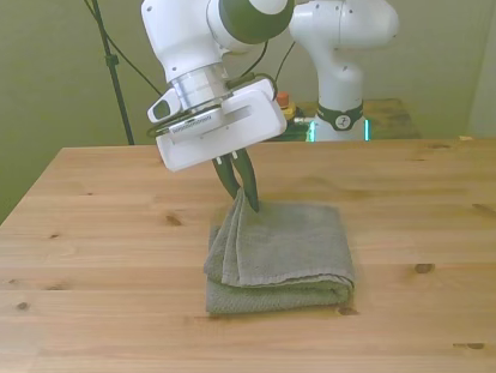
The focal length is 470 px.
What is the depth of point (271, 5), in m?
0.604
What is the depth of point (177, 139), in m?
0.715
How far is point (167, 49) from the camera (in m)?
0.651
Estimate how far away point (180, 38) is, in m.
0.644
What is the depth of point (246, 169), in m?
0.708
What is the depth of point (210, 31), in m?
0.677
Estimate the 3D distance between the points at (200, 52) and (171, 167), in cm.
18.2
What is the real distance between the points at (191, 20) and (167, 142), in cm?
18.1
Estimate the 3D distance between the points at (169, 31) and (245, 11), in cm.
11.3
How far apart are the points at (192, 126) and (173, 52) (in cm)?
11.1
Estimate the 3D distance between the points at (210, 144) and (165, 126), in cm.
7.1
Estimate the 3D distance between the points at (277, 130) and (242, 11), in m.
0.164
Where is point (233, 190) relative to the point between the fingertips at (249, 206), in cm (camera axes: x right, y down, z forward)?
-2.5, -2.6, -1.2
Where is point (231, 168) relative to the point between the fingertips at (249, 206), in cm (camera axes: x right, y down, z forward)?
-2.7, -5.9, -1.0
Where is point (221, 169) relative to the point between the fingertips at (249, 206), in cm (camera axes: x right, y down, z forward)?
-4.3, -5.7, -1.6
